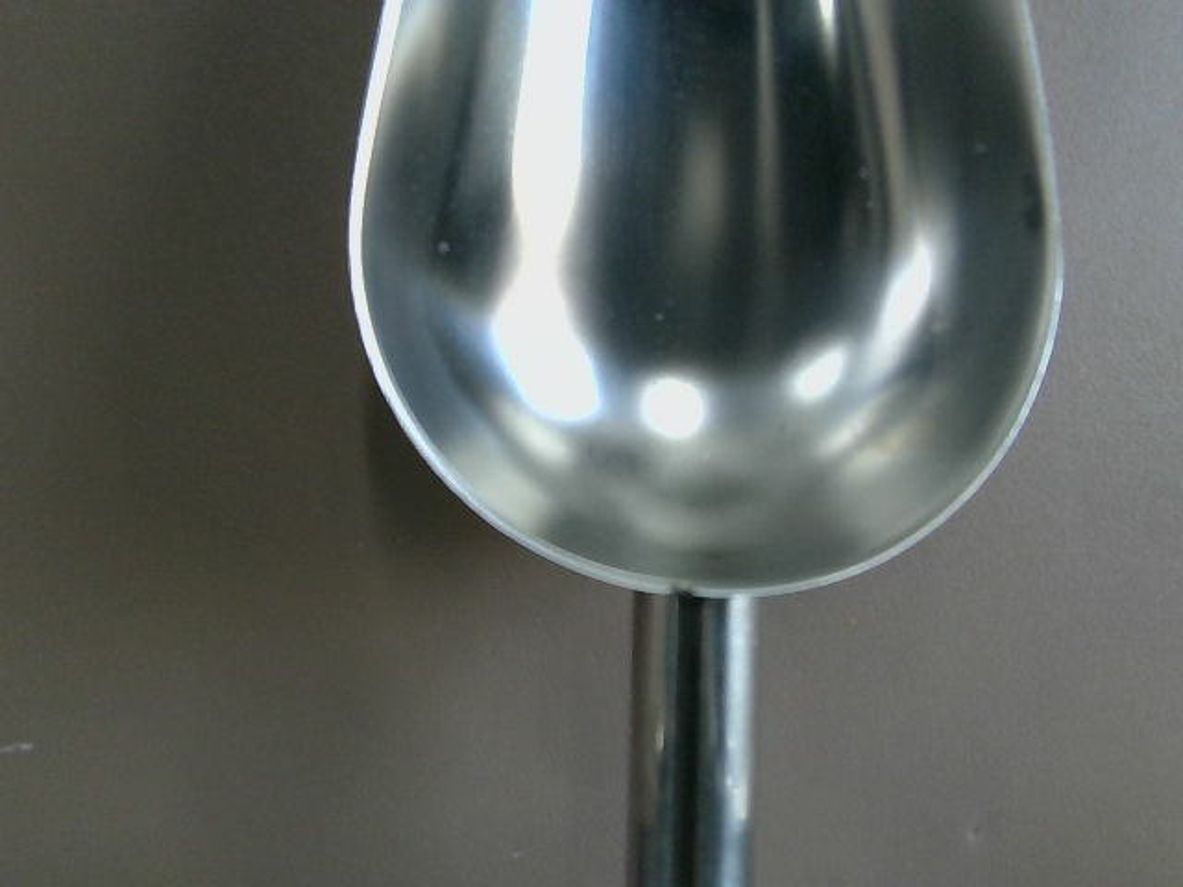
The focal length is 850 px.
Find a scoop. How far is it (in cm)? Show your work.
Position in the image: (705, 267)
Endpoints: (416, 443), (1008, 443)
Size in pixels = 1008 − 416 = 592 px
Real size ≈ 9.5 cm
Depth = focal length × real size / size in pixels = 850 × 9.5 / 592 = 13.6 cm
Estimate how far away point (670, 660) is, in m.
0.123
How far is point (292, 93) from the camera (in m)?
0.147
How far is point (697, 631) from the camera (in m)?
0.122
